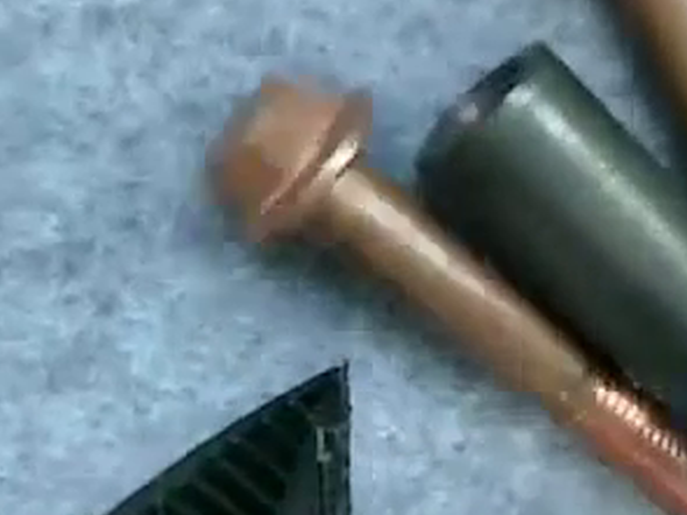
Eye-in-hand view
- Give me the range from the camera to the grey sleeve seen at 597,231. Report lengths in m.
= 0.121
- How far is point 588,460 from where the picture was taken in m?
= 0.139
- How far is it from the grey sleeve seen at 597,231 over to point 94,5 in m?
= 0.064
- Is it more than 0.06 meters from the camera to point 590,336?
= Yep
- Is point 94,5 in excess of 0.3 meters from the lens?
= Nope
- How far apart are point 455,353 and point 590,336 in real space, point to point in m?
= 0.017
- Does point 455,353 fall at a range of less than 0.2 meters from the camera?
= Yep
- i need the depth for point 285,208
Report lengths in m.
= 0.121
